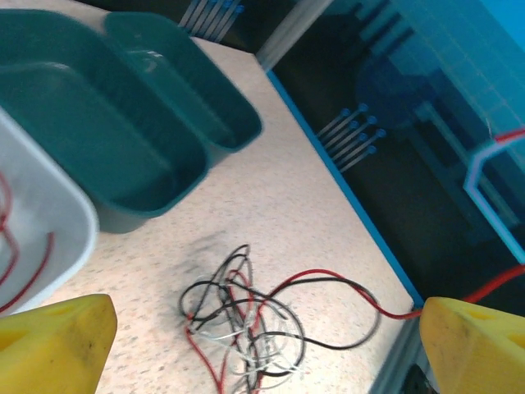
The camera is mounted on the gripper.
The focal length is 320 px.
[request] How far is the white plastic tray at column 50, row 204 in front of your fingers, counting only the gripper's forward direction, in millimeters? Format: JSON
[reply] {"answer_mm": 163}
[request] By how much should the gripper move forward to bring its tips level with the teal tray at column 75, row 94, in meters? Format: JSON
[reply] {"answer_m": 0.324}
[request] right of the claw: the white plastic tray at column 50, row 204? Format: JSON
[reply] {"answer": false}
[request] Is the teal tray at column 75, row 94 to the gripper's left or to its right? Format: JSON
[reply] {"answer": "left"}
